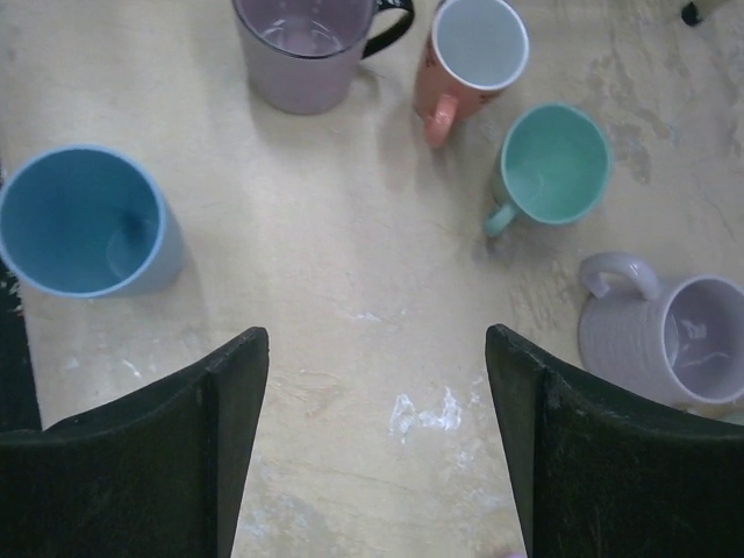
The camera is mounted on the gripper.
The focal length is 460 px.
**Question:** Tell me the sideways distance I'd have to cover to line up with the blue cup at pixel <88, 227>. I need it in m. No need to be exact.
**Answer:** 0.18 m left

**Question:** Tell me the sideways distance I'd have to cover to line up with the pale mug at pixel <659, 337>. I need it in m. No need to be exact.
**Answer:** 0.19 m right

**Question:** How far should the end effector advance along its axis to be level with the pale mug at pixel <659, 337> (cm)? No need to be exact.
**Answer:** 9 cm

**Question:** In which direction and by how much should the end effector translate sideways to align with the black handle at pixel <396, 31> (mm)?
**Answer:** 14 mm right

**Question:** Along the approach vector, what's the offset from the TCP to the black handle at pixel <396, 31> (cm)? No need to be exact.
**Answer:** 28 cm

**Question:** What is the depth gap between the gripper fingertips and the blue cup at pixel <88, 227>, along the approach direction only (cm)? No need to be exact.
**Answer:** 12 cm

